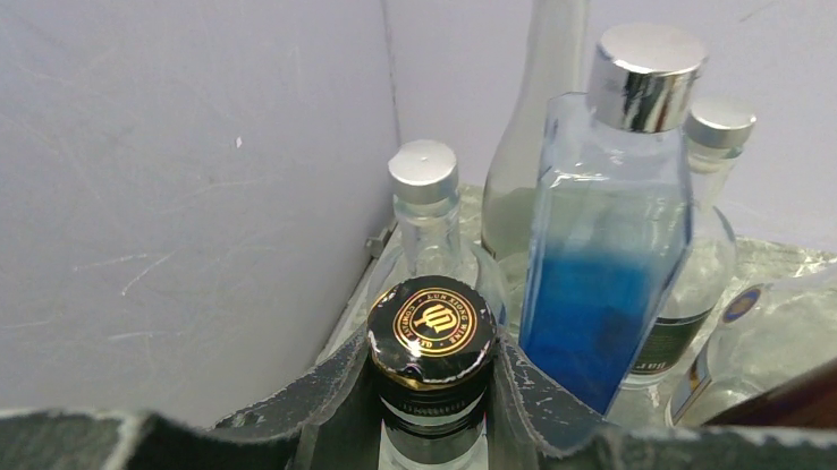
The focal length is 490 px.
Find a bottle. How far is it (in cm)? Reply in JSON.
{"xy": [613, 210], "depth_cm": 17.4}
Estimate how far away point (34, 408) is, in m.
0.217
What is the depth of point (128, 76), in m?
0.229
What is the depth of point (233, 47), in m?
0.289
